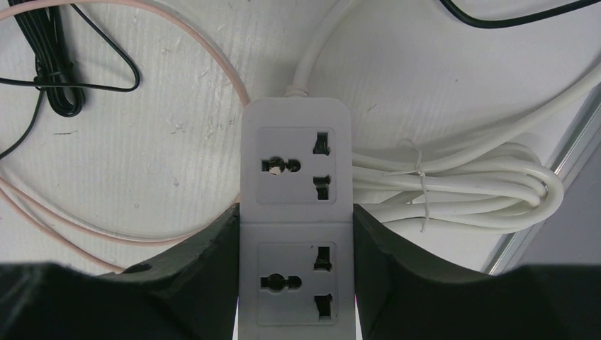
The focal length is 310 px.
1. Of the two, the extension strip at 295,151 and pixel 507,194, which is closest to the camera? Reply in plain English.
Of the extension strip at 295,151 and pixel 507,194, the one in front from the camera's view is the extension strip at 295,151.
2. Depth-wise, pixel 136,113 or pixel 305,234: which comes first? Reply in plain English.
Of pixel 305,234 and pixel 136,113, the one nearer the lens is pixel 305,234.
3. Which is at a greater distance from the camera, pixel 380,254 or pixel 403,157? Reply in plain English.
Of pixel 380,254 and pixel 403,157, the one sitting further away is pixel 403,157.
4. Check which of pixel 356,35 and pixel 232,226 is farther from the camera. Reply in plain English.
In terms of distance to the camera, between pixel 356,35 and pixel 232,226 the larger belongs to pixel 356,35.
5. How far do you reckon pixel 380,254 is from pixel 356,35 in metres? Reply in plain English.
distance from pixel 380,254 to pixel 356,35 is roughly 0.121 m
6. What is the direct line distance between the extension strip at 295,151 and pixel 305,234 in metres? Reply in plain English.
The Euclidean distance from the extension strip at 295,151 to pixel 305,234 measures 0.034 m.
